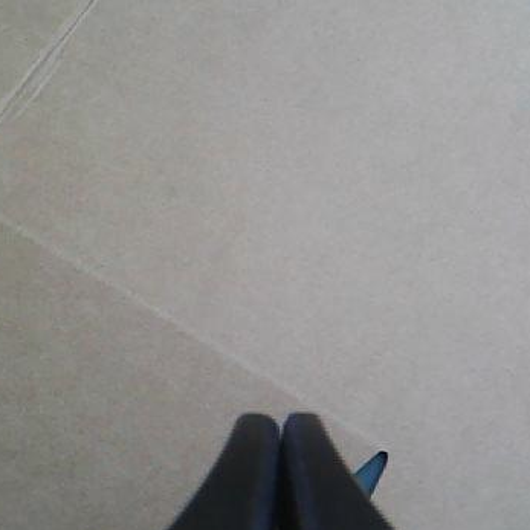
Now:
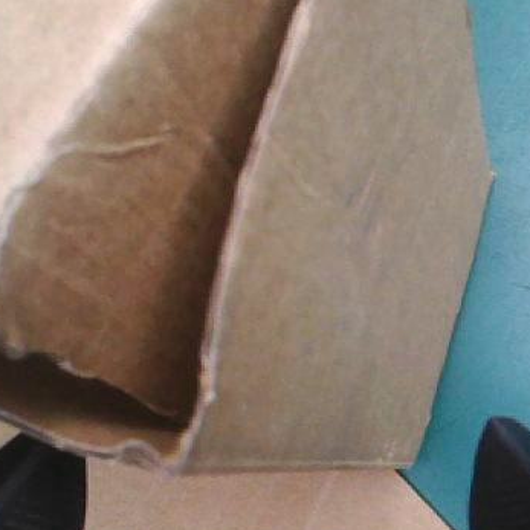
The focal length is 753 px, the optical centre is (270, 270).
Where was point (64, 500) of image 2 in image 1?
on the gripper
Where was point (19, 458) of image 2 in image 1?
on the gripper
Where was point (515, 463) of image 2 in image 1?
on the gripper
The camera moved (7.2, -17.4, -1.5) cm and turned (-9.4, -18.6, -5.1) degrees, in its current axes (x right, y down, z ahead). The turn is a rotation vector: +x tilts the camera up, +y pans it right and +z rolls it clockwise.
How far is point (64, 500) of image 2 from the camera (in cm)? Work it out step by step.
Same point in image 1: it moves with the camera, so can't triangulate
Estimated depth ≈ 11.1 cm
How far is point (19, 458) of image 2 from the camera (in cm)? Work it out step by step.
Same point in image 1: it moves with the camera, so can't triangulate
Estimated depth ≈ 10.0 cm
